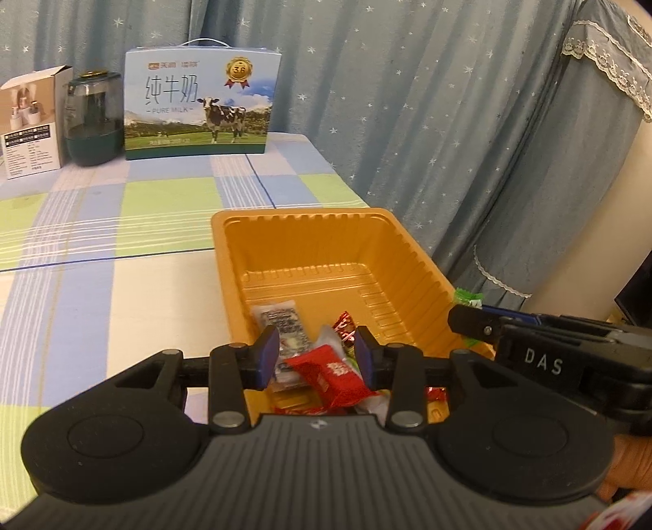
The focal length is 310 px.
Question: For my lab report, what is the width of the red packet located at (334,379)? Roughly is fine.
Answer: 3 cm or so.

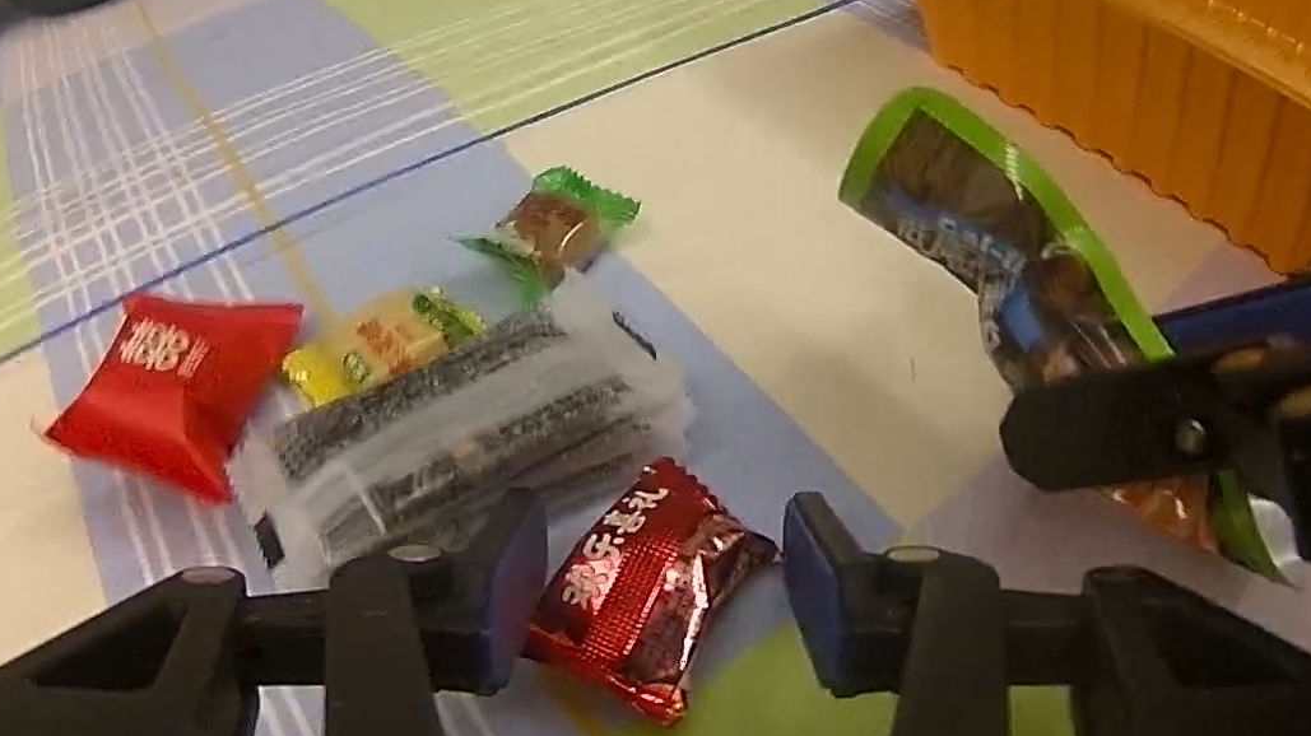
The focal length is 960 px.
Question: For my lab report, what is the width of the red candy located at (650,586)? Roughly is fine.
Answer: 3 cm or so.

